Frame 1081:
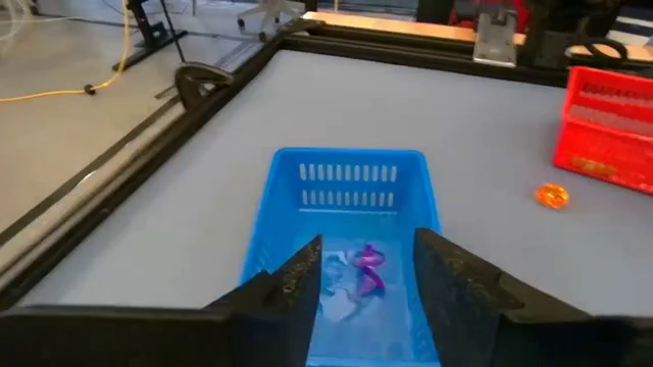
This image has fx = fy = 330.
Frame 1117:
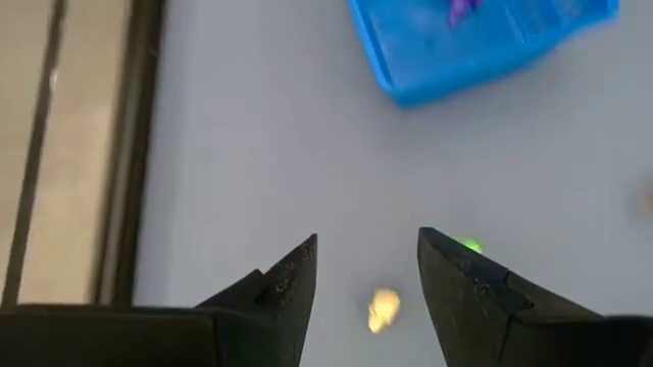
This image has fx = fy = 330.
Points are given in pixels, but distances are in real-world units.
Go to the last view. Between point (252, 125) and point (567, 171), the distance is 20 cm.
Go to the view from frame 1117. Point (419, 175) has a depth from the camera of 20 cm.
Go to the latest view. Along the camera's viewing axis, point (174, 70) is 26 cm out.
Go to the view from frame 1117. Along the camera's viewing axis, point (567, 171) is 19 cm out.
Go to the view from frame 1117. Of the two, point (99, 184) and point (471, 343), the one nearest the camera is point (471, 343).
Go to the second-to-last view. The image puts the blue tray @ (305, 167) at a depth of 25 cm.
